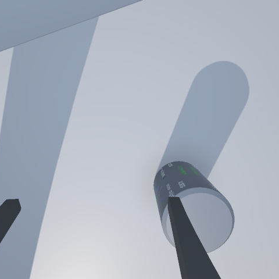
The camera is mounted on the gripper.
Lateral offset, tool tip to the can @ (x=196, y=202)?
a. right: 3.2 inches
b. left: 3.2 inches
a.

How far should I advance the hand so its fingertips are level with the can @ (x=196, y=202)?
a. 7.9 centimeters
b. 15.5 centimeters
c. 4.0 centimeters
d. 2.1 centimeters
a.

